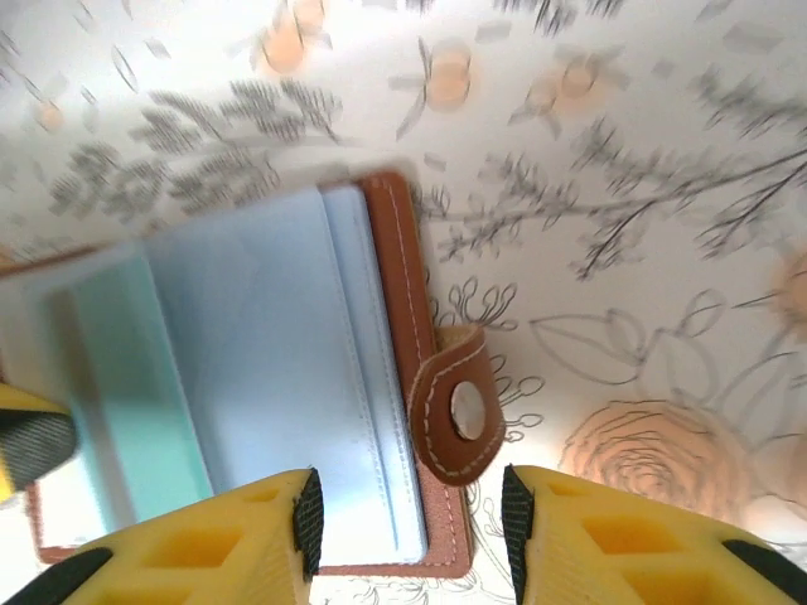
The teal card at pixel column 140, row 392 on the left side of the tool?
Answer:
yes
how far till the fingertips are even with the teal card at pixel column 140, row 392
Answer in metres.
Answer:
Something like 0.052 m.
